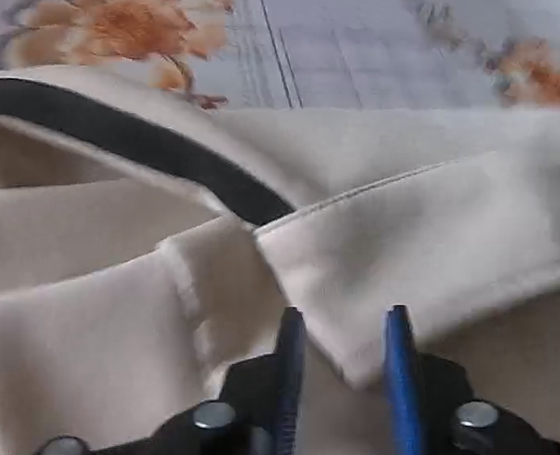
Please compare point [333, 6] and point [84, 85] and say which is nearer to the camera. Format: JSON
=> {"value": "point [84, 85]"}
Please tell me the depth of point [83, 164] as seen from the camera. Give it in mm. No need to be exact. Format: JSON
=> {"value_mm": 163}
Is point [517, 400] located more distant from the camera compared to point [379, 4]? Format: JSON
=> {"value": false}
